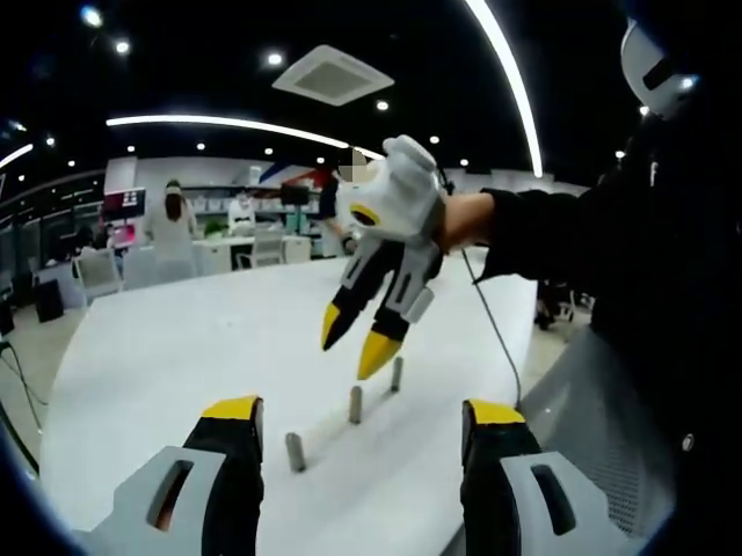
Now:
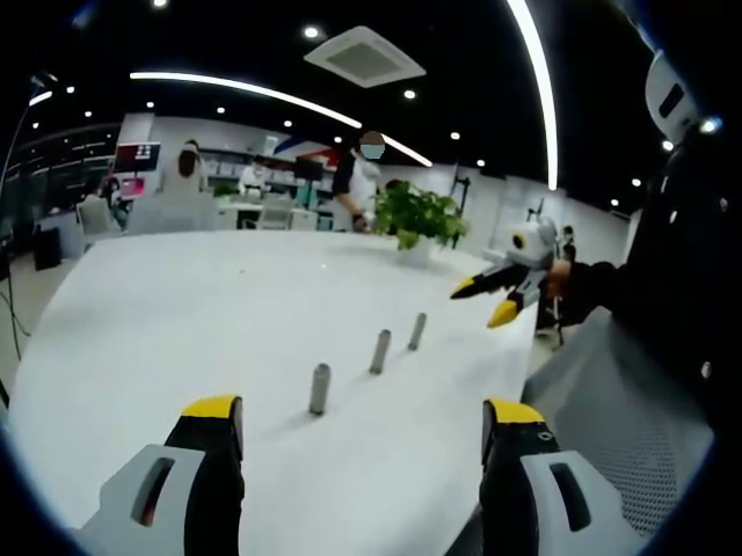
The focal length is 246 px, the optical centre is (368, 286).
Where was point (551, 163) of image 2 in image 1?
[533, 151]
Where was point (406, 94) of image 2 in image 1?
[379, 106]
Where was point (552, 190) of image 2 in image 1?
[539, 177]
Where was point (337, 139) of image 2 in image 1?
[320, 160]
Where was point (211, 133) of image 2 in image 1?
[195, 170]
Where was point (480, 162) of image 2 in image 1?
[463, 162]
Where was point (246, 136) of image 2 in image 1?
[229, 168]
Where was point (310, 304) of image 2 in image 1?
[296, 352]
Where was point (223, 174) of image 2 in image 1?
[212, 209]
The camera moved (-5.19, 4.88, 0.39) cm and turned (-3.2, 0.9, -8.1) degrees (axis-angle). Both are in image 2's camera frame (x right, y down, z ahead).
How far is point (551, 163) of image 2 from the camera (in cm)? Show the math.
Match in image 1: (533, 151)
Lens distortion: too large to triangulate
Estimated depth ≈ 286.5 cm
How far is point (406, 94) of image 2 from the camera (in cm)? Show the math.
Match in image 1: (379, 106)
Lens distortion: too large to triangulate
Estimated depth ≈ 282.5 cm
